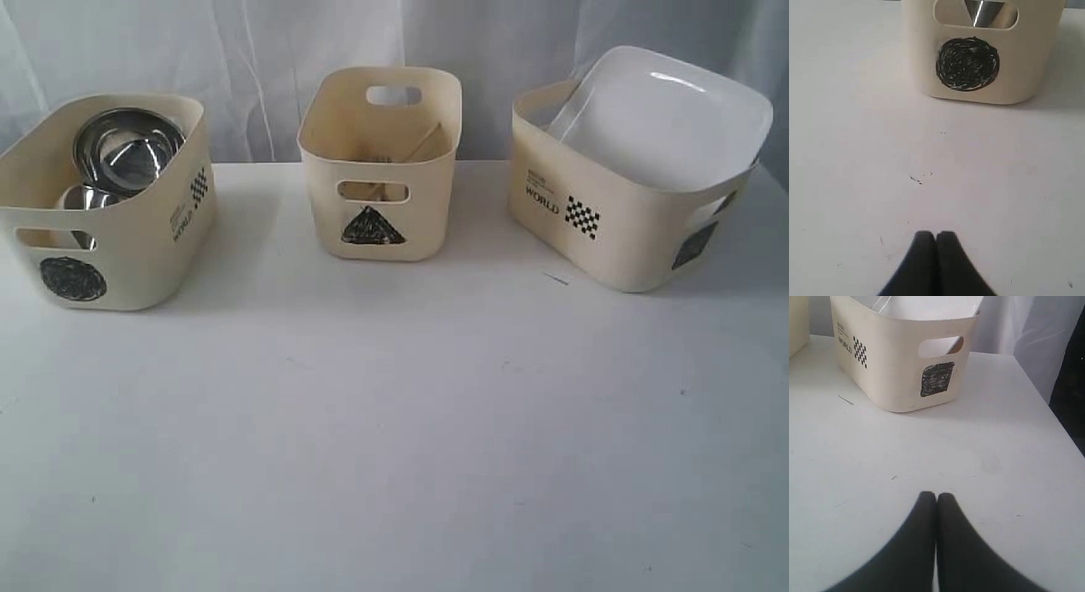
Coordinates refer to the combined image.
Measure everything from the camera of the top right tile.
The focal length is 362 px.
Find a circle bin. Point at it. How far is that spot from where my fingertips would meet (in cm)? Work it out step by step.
Where the fingertips would meet: at (935, 257), depth ≈ 12.0 cm
Circle bin: at (983, 70), depth ≈ 38.4 cm
Forward = object depth - fingertip depth = 38.4 - 12.0 = 26.4 cm
Right of the fingertips ≈ 5.5 cm
Down from the fingertips ≈ -12.7 cm
Total distance = sqrt(forward^2 + right^2 + down^2) = sqrt(26.4^2 + 5.5^2 + (-12.7)^2) = 29.8 cm
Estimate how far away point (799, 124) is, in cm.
39.5
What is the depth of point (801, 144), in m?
0.370
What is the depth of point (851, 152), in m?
0.362
